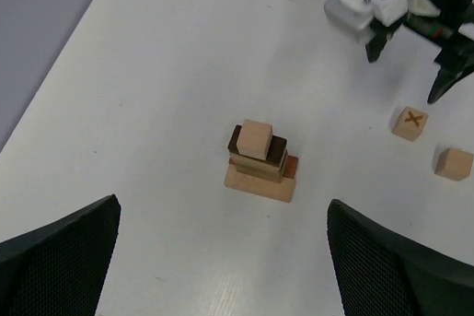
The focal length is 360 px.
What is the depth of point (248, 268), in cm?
45.8
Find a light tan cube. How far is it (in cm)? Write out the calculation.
Position in the image: (253, 141)
Endpoints: (250, 156), (258, 123)
Size in pixels = √((258 − 250)² + (156 − 123)²) = 34 px
Physical size ≈ 3.6 cm
Distance = focal length × physical size / size in pixels = 360 × 3.6 / 34 = 38.1 cm
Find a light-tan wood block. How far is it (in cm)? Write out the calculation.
Position in the image: (454, 164)
Endpoints: (450, 179), (459, 150)
Size in pixels = √((459 − 450)² + (179 − 150)²) = 30 px
Physical size ≈ 3.8 cm
Distance = focal length × physical size / size in pixels = 360 × 3.8 / 30 = 45.6 cm
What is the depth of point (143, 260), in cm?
47.7
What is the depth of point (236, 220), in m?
0.478
